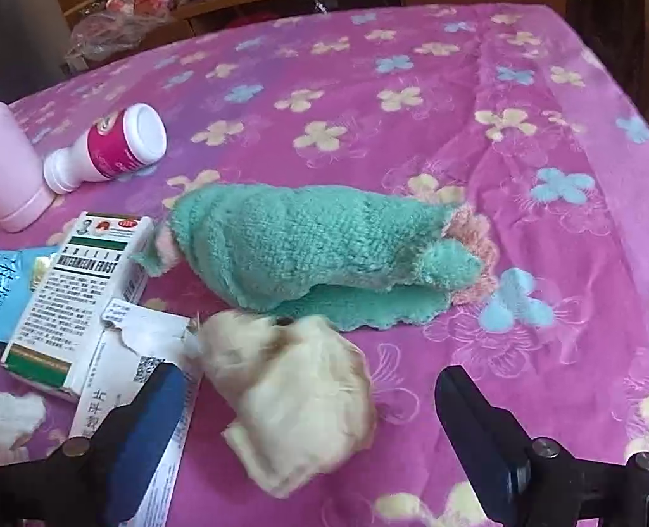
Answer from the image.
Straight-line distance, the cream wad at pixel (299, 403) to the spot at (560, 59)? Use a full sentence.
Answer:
Measured in 3D, the distance from the cream wad at pixel (299, 403) to the spot at (560, 59) is 0.393 metres.
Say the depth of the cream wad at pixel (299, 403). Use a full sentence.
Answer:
The cream wad at pixel (299, 403) sits 0.105 metres from the camera.
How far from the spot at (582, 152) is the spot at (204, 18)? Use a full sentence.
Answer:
The Euclidean distance from the spot at (204, 18) to the spot at (582, 152) measures 1.307 metres.
